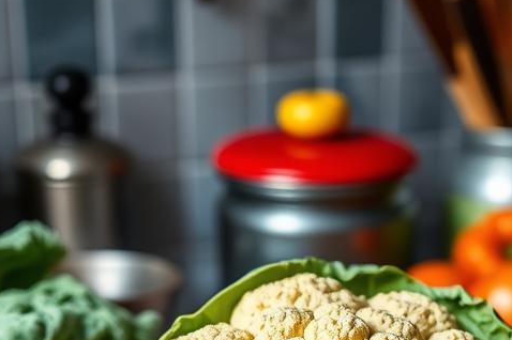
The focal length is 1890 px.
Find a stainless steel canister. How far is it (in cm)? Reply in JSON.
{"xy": [315, 223], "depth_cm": 114.5}
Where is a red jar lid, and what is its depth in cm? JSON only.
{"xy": [314, 158], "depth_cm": 114.0}
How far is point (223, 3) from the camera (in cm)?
125.5
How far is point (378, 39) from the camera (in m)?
1.343
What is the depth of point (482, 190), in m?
1.285
